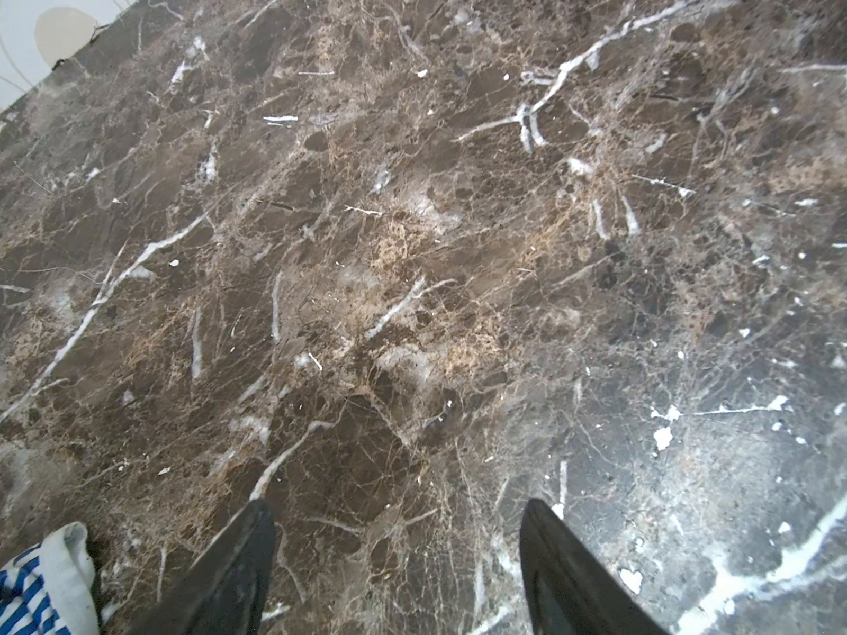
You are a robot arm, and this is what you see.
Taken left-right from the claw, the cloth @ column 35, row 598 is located 18.2 cm left.
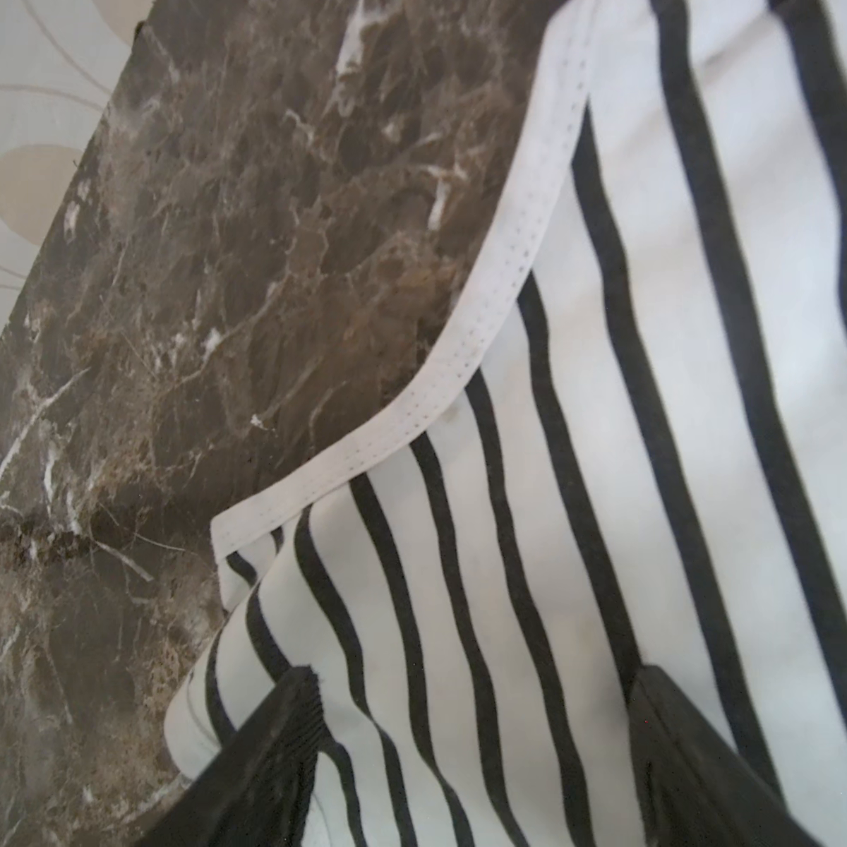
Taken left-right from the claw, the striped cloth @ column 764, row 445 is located 5.0 cm right.
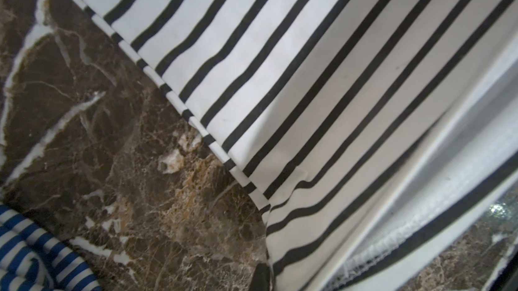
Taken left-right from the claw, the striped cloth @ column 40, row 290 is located 12.6 cm left.
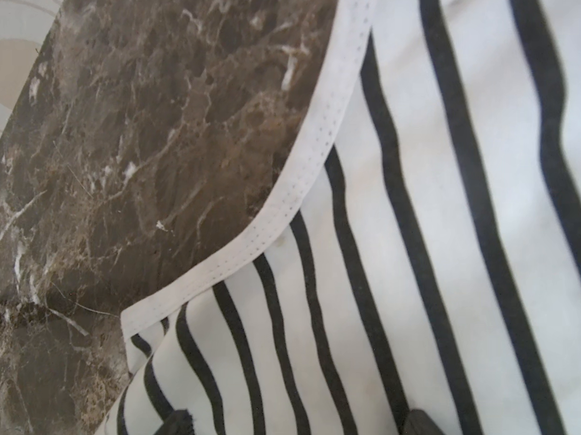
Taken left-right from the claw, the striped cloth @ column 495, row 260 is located 4.9 cm right.
